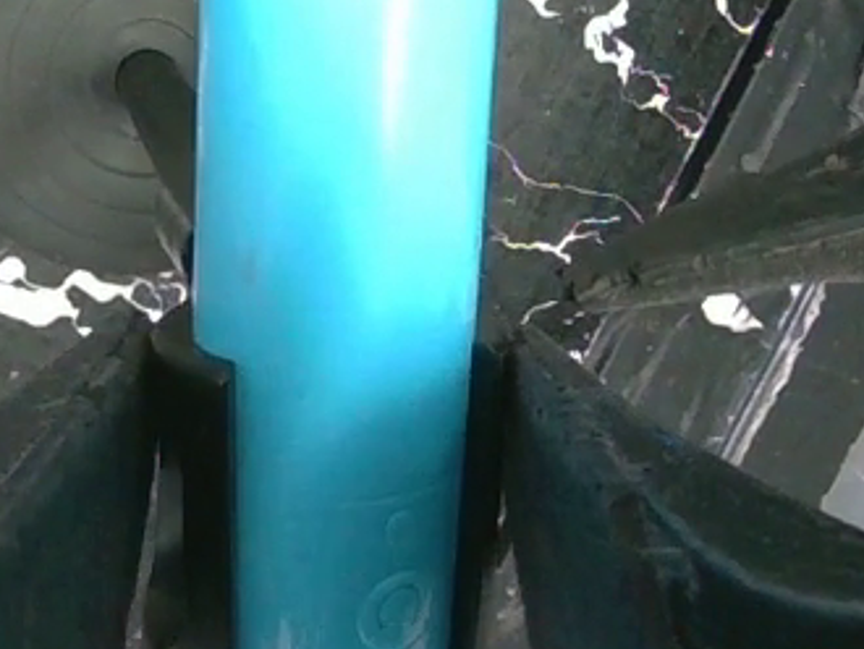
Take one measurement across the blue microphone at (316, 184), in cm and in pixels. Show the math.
Actual size ≈ 3.0 cm
Endpoints: (198, 182), (486, 189)
Size in pixels = √((486 - 198)² + (189 - 182)²) = 288 px
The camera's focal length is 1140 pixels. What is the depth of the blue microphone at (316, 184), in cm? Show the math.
Distance = focal length × actual size / size in pixels = 1140 × 3.0 / 288 = 11.9 cm
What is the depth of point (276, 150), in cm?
11.3
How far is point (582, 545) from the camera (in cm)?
9.5
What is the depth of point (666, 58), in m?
0.37
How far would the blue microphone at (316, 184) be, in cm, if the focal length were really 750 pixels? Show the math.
Distance = focal length × actual size / size in pixels = 750 × 3.0 / 288 = 7.8 cm
